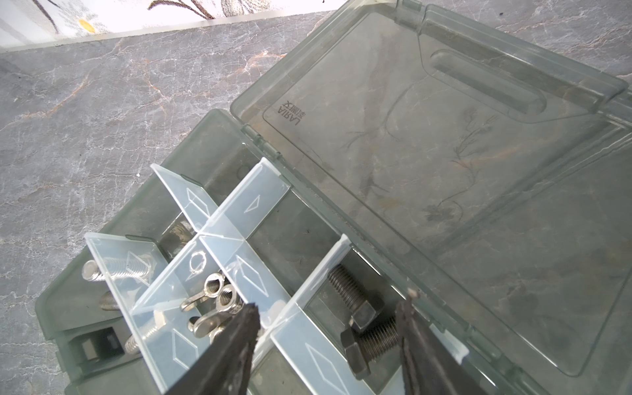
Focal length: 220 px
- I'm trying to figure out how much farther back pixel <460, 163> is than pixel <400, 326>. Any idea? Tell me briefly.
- Around 9.0 cm deeper.
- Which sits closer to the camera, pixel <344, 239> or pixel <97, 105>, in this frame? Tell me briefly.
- Pixel <344, 239> is nearer.
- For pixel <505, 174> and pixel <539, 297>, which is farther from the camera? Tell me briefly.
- Pixel <505, 174> is further away.
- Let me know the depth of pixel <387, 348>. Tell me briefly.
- Looks like 14.6 cm.
